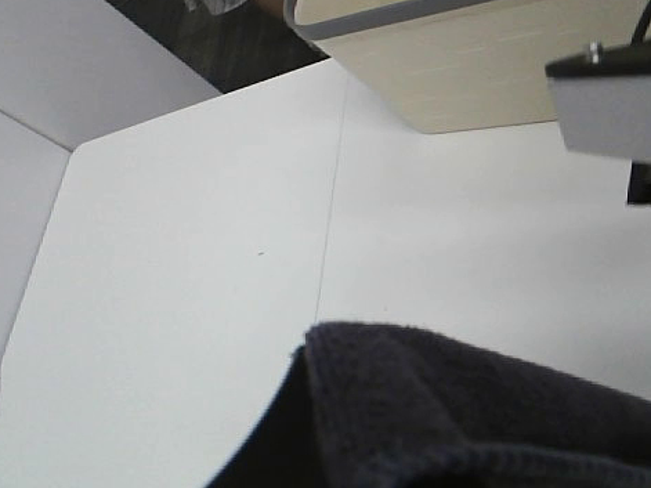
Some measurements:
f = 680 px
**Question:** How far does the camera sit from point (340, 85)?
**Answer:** 827 mm

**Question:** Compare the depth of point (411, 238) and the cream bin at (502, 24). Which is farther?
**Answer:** point (411, 238)

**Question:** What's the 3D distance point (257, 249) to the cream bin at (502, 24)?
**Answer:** 411 mm

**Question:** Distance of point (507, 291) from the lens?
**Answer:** 597 mm

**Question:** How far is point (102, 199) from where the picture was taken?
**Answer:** 1047 mm

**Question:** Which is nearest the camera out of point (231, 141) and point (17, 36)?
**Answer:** point (231, 141)

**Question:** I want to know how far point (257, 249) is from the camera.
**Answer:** 801 mm

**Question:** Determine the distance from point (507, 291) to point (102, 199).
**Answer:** 681 mm

